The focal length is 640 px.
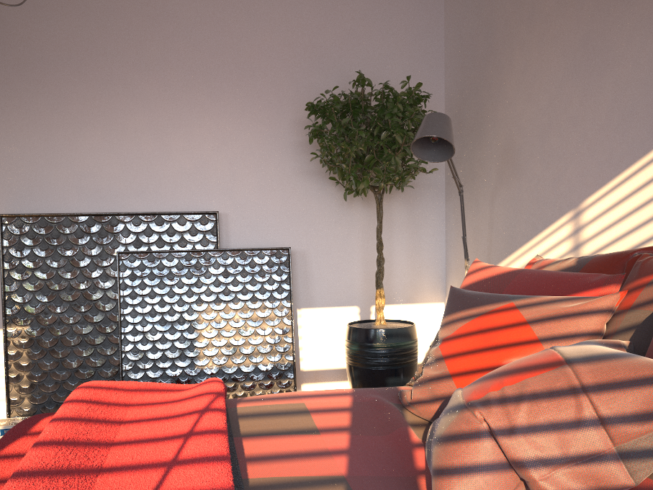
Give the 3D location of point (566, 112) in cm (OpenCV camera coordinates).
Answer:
(106, -58, 288)

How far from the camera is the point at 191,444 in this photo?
141 cm

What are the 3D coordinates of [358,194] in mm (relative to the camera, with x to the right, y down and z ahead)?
(191, -304, 3879)

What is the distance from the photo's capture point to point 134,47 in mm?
3874

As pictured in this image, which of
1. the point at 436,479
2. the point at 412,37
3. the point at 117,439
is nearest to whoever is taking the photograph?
the point at 436,479

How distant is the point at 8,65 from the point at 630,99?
3282mm

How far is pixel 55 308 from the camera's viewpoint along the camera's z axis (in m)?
3.69

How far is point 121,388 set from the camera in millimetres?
2058

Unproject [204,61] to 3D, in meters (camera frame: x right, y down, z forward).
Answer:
(-0.75, -1.11, 3.96)

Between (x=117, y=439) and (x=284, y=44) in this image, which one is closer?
(x=117, y=439)

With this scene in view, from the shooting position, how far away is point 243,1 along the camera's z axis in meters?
4.00

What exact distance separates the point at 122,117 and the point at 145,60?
14.3 inches

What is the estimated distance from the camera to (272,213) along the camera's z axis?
4.05 meters

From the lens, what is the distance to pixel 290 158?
13.3 ft

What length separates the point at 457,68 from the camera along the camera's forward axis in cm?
405

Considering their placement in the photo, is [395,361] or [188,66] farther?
[188,66]

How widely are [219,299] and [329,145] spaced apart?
1111 mm

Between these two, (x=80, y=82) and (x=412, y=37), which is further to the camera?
(x=412, y=37)

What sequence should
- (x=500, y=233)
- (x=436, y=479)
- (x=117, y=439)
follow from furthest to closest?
(x=500, y=233)
(x=117, y=439)
(x=436, y=479)

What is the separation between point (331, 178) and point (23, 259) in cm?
187

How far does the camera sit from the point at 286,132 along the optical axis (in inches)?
160

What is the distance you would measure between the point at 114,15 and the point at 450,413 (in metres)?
3.35

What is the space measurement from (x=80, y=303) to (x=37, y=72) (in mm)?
1369
